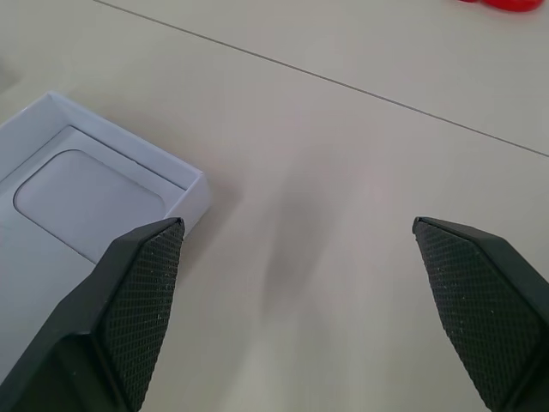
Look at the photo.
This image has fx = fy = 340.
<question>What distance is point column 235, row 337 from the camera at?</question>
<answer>~14.5 centimeters</answer>
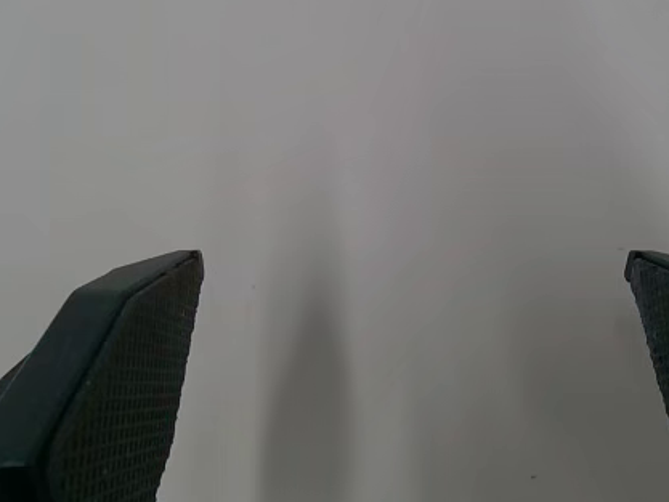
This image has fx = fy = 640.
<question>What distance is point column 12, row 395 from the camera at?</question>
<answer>~6.2 centimeters</answer>
